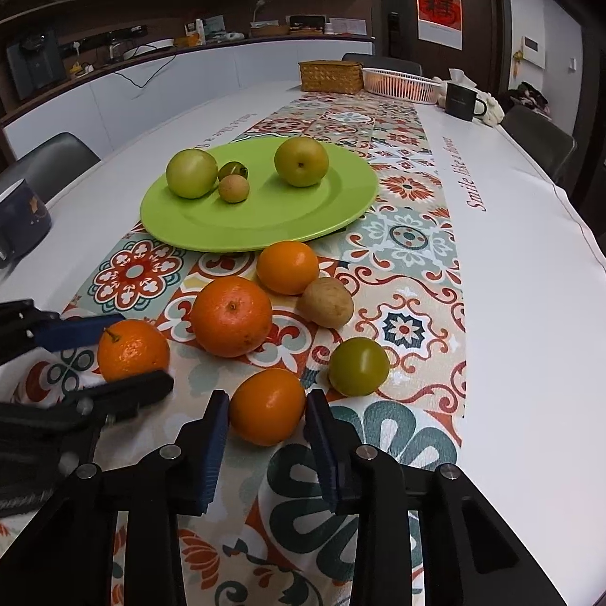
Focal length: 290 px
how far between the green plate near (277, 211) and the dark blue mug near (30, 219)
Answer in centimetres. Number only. 31.0
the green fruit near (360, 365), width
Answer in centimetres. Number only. 2.8
